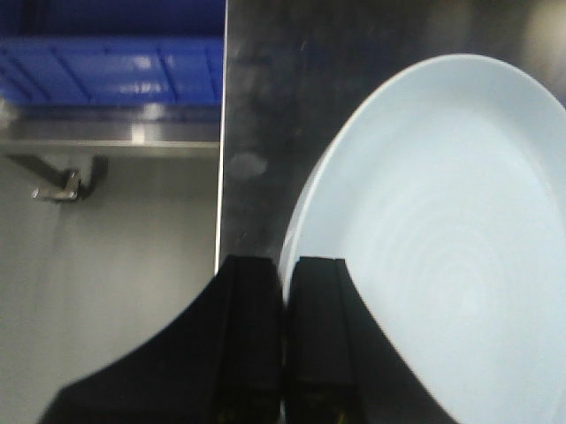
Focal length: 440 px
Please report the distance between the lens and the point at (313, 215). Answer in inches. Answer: It's about 5.7 in away.
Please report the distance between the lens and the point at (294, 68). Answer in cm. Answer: It's about 30.8 cm away.
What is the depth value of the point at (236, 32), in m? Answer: Approximately 0.315 m.
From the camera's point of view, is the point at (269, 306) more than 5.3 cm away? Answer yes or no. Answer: Yes.
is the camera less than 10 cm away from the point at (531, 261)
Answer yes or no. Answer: No.
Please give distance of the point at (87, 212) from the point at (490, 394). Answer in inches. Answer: Best guess: 42.1 in.
